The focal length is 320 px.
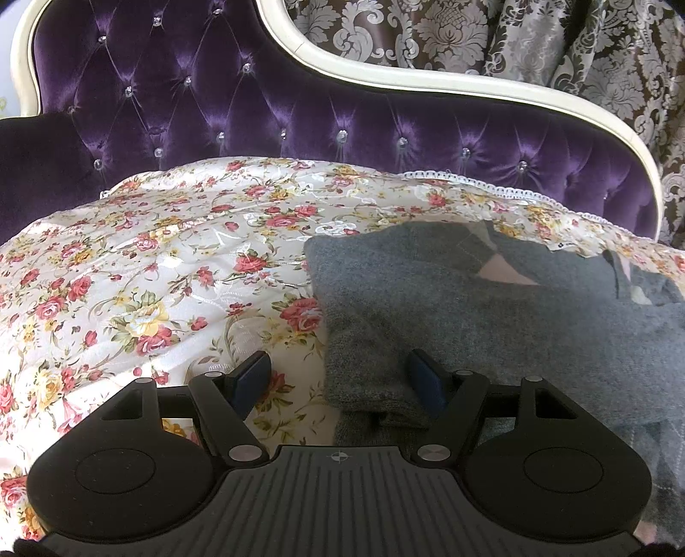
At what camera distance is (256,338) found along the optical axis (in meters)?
0.158

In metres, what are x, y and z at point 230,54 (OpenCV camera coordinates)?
(-0.160, -0.343, 0.361)

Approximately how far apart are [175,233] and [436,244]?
21.0 centimetres

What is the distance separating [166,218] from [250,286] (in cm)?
14.6

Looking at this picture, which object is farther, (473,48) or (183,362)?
(473,48)

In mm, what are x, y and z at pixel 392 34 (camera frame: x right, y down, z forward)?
(85, -389, 377)

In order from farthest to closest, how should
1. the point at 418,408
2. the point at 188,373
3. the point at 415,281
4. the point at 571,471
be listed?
the point at 415,281 → the point at 188,373 → the point at 418,408 → the point at 571,471

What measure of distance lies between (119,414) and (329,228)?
8.53 inches

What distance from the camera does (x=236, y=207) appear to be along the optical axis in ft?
0.944

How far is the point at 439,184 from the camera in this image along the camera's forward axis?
380 millimetres

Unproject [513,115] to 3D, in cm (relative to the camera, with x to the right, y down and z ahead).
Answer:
(25.6, -25.0, 36.6)

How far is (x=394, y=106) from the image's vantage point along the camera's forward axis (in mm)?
402

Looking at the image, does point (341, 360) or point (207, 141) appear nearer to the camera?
point (341, 360)

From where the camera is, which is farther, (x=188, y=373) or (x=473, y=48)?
(x=473, y=48)

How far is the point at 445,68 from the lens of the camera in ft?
1.273

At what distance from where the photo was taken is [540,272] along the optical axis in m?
0.221

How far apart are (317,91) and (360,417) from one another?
0.442 meters

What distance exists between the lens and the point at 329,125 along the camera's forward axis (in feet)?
1.381

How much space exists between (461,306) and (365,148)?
0.342 m

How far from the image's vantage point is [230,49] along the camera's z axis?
359 mm

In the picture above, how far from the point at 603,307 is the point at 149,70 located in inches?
24.18

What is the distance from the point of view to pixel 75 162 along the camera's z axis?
0.324m

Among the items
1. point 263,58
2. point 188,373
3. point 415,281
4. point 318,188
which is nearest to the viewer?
point 188,373
